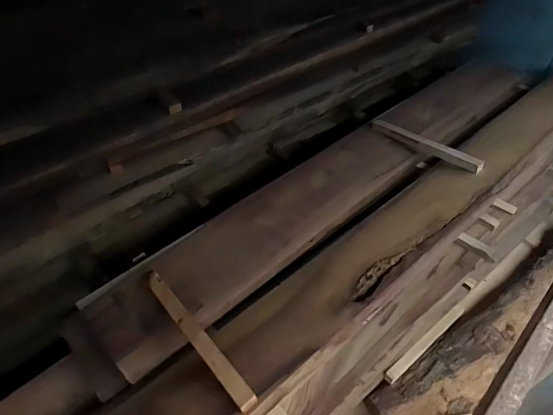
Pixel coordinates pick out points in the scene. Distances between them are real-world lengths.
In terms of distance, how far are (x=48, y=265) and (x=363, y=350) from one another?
0.85 metres

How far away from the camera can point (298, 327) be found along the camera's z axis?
2.448ft

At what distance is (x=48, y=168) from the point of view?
87.6cm

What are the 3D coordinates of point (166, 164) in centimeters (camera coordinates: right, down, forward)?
(-30.3, -11.8, 108.9)

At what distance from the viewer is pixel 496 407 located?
61.9cm

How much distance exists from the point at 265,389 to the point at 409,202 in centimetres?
63.0

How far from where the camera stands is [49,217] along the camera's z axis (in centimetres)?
94.4

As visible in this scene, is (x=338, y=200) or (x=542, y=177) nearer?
(x=338, y=200)

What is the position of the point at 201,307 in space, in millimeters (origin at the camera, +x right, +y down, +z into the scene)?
(-162, 219, 856)

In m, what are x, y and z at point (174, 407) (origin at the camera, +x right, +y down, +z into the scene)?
(-0.177, 0.351, 0.689)

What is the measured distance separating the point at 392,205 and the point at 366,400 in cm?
61.8

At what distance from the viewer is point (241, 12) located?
3.251ft

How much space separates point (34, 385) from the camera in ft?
2.84

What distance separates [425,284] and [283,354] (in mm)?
565

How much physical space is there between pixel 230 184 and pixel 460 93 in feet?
3.22

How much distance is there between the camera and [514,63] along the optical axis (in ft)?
5.73

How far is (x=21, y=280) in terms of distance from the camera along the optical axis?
103.0 centimetres

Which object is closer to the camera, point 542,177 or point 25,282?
point 25,282

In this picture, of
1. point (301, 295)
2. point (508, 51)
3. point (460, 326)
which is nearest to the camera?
point (301, 295)

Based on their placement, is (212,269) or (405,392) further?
(405,392)

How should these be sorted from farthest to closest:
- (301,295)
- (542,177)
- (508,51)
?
(508,51) > (542,177) > (301,295)

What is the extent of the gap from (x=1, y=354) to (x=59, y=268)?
0.30 m

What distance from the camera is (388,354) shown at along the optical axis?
1017mm
